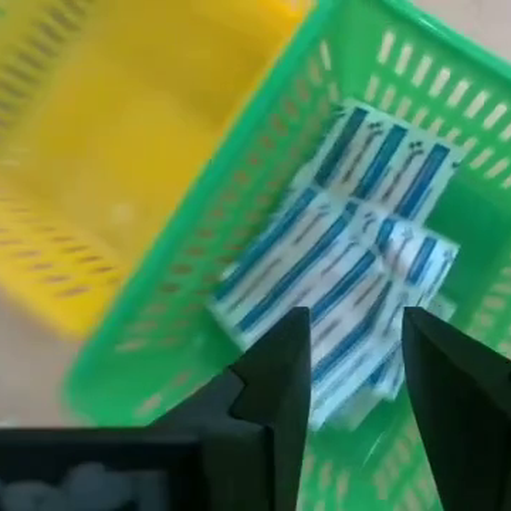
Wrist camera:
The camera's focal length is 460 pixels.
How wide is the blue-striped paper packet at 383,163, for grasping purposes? 3.4 centimetres.
